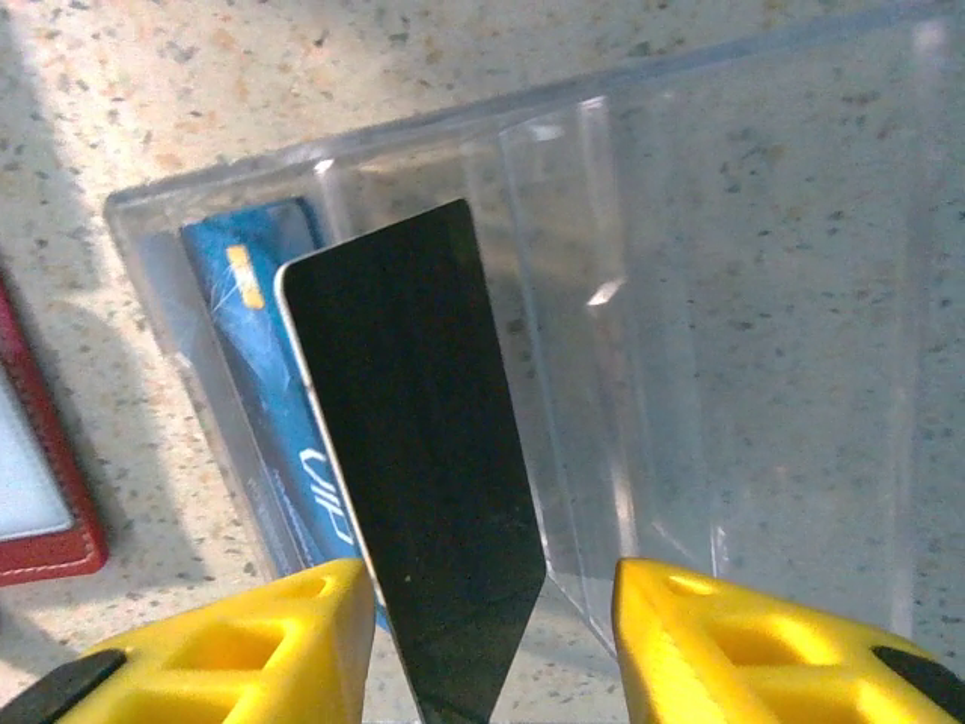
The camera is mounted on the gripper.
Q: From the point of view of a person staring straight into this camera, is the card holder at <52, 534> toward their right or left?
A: right
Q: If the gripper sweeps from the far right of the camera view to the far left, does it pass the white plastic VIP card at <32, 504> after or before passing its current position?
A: after
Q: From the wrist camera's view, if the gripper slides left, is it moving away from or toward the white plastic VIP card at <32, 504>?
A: toward
